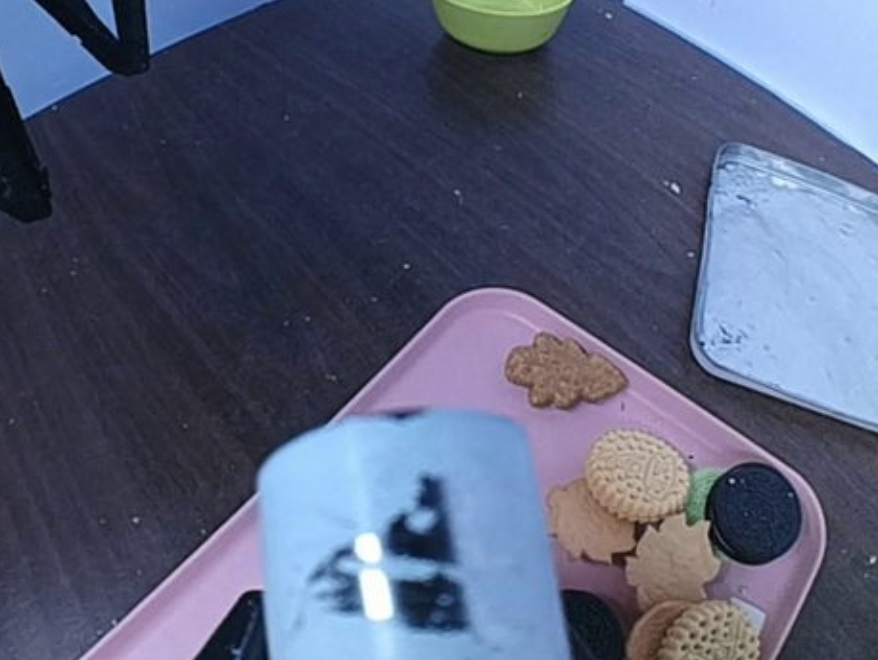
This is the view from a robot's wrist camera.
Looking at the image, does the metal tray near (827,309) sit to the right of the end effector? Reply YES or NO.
YES
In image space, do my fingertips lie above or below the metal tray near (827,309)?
The fingertips appear below the metal tray near (827,309) in the picture.
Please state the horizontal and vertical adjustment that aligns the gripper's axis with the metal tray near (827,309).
The in-plane displacement from the gripper axis to the metal tray near (827,309) amounts to 10.2 in to the right and 2.5 in down.
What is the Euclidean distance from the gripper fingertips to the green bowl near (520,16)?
The distance from the fingertips to the green bowl near (520,16) is 16.1 in.
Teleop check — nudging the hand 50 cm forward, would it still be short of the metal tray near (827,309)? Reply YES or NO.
NO
